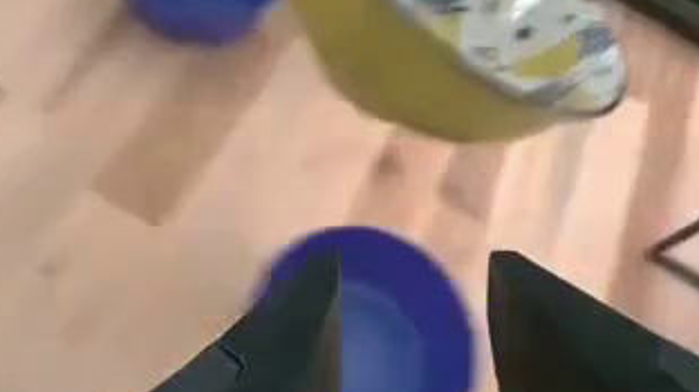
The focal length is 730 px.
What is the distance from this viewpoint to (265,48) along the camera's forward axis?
0.475 meters

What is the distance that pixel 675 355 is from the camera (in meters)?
0.073

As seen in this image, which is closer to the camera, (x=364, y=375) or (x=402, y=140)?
(x=364, y=375)

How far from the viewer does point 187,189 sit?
0.410 m

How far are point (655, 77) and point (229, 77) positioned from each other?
1.160 feet

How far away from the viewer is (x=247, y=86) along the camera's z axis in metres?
0.456

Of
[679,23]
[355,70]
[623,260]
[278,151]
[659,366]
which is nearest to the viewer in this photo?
[659,366]

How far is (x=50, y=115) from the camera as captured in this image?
1.323 feet

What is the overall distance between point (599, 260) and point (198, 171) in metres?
0.265

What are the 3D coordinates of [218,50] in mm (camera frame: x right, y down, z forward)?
(-84, -93, 462)

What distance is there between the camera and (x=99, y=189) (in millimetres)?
393

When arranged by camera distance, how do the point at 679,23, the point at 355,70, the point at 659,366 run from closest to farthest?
the point at 659,366, the point at 355,70, the point at 679,23

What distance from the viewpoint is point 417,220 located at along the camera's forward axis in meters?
0.450

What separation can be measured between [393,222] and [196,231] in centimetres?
11.9

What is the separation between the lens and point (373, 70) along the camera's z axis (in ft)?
0.580

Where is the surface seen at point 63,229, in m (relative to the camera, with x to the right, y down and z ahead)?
(-0.148, 0.017, 0.377)

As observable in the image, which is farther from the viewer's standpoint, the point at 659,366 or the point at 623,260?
the point at 623,260

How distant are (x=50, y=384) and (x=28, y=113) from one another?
0.493 ft

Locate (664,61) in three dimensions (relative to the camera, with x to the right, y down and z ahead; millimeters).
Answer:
(264, -113, 605)

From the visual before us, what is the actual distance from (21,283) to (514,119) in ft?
0.907

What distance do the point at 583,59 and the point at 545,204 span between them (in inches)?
11.10

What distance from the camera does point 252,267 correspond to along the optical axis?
401 mm

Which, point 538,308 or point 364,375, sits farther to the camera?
point 364,375
